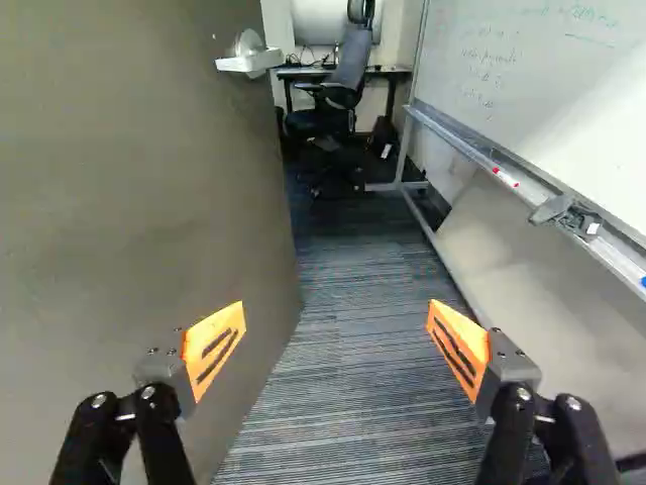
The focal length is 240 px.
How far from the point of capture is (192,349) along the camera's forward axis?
12.5cm

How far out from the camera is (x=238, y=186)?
0.556m

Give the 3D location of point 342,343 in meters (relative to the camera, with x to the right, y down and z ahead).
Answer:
(0.048, 0.409, 1.083)

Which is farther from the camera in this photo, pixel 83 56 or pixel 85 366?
pixel 85 366

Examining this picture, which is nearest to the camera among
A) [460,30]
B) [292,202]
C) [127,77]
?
[127,77]

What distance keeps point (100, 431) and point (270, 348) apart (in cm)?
89.2

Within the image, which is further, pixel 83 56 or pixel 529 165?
pixel 529 165

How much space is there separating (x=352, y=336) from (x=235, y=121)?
943 millimetres

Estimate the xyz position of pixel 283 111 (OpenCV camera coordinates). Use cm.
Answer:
(-55.9, -160.9, 275.4)

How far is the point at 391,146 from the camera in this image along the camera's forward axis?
2.478 m

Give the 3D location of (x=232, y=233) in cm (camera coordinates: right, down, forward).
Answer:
(-23.7, -4.4, 57.4)

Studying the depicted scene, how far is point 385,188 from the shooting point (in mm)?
1994

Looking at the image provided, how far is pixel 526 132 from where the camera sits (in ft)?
2.473

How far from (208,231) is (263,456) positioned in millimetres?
782

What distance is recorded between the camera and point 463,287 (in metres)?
1.199

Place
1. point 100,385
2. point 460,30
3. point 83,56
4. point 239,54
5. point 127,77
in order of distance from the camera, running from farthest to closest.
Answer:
point 460,30 → point 239,54 → point 100,385 → point 127,77 → point 83,56

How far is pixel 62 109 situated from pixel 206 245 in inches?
11.39

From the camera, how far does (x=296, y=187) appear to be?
2137 millimetres

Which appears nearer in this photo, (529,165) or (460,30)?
(529,165)

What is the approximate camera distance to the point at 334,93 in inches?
71.97

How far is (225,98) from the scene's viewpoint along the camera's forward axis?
1.513 feet

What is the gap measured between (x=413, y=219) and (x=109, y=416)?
6.024 feet

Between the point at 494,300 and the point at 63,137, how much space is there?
1.372m
